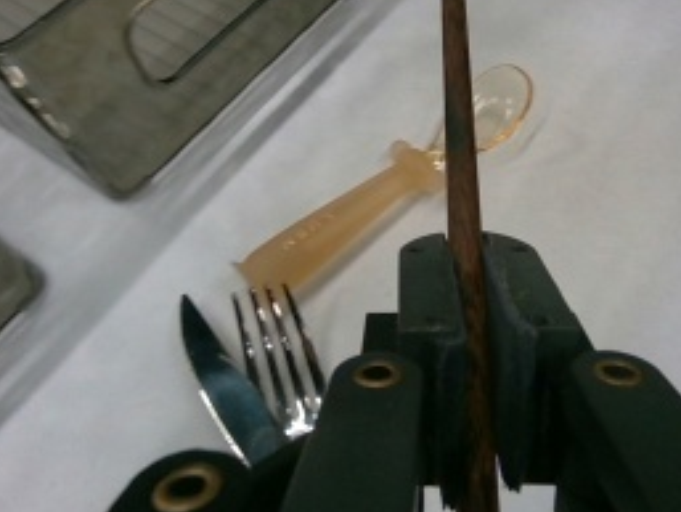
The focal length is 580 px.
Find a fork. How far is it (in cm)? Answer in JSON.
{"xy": [282, 356], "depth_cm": 18.6}
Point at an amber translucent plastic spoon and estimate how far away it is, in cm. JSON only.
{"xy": [298, 253], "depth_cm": 19.1}
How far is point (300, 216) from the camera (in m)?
0.21
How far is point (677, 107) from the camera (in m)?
0.23
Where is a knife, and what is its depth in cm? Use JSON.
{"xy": [250, 431], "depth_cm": 16.8}
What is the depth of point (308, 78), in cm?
24.4
